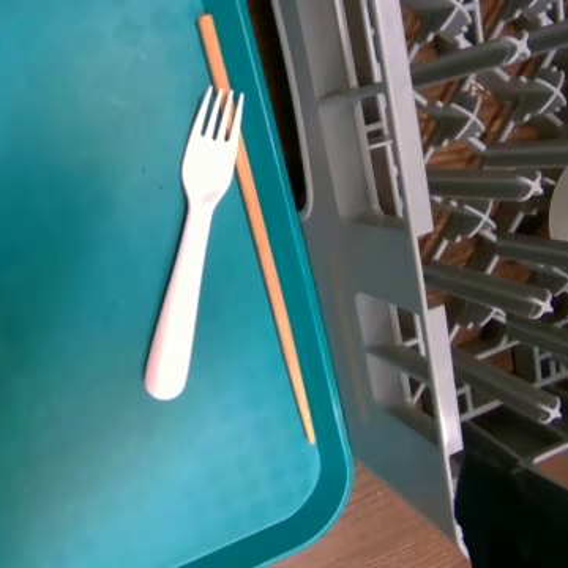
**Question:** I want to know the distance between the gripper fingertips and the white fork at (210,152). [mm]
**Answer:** The white fork at (210,152) is 187 millimeters away.

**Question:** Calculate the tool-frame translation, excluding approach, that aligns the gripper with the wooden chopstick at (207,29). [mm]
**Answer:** It's 3 millimeters to the left and 75 millimeters up in the gripper's frame.

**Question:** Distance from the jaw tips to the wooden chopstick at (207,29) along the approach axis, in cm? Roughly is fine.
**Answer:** 20 centimeters ahead.

